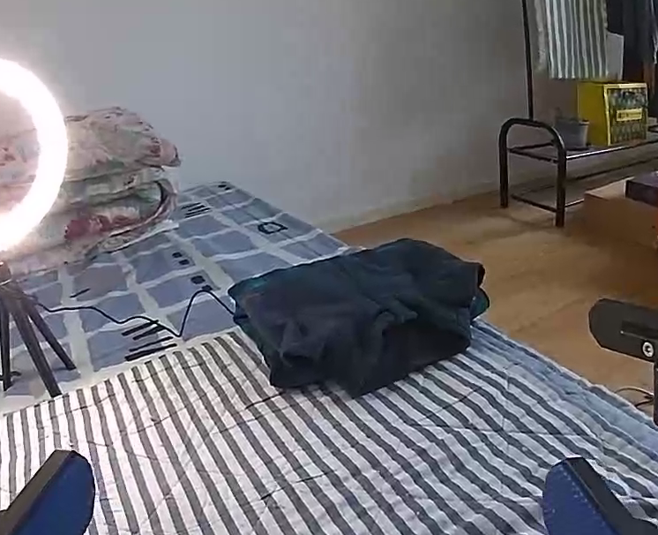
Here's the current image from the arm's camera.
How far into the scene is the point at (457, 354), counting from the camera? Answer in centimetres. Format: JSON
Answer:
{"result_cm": 70.7}
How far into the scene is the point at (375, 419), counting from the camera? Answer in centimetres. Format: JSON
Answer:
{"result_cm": 60.2}
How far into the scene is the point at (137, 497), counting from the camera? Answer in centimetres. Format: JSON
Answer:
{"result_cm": 53.3}
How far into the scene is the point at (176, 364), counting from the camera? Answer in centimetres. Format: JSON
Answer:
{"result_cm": 79.1}
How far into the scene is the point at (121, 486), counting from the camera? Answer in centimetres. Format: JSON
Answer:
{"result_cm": 55.1}
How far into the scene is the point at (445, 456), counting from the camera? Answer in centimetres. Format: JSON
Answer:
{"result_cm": 52.6}
